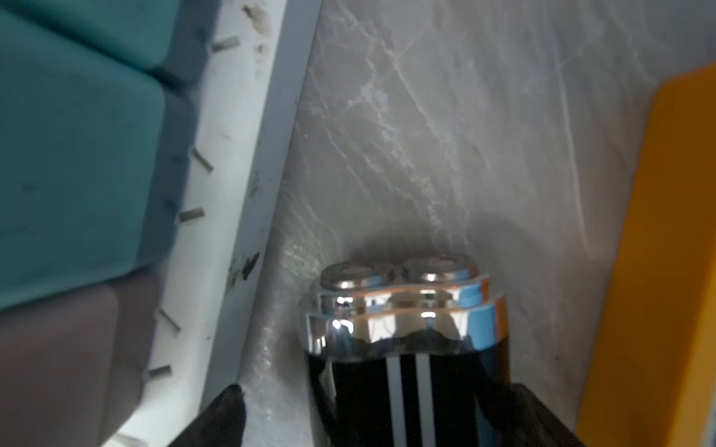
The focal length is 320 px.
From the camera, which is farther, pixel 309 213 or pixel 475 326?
pixel 309 213

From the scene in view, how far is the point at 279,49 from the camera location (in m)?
0.08

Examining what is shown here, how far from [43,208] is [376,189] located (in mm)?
77

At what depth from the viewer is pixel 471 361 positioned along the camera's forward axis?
76 millimetres

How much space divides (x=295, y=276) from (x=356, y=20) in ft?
0.27

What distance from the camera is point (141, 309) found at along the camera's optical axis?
0.08 meters

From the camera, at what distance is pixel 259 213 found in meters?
0.10

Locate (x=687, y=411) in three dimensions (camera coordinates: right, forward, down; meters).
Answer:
(0.080, 0.073, 0.042)

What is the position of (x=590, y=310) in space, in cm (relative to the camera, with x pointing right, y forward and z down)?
(7.8, 10.3, 2.7)

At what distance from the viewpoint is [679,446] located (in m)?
0.07

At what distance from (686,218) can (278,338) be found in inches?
4.88

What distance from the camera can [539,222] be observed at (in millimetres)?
102

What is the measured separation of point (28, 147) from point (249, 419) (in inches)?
4.00

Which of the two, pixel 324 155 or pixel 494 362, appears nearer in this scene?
pixel 494 362

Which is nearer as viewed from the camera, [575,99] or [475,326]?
[475,326]

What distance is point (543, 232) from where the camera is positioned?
10.2cm

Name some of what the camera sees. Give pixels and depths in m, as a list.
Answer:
- mauve adapter (27,376): 0.059 m

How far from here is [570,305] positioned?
103mm
